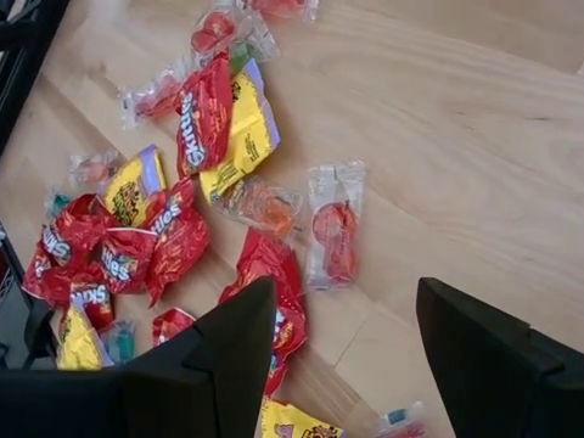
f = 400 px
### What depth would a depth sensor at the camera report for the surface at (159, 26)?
~377 mm.

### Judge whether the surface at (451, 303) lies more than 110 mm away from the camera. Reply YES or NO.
NO.

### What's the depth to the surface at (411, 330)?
~194 mm.

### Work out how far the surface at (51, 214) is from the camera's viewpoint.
~417 mm.

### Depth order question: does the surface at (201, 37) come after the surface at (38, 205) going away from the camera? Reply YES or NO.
NO.

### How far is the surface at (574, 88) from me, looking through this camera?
~171 mm.

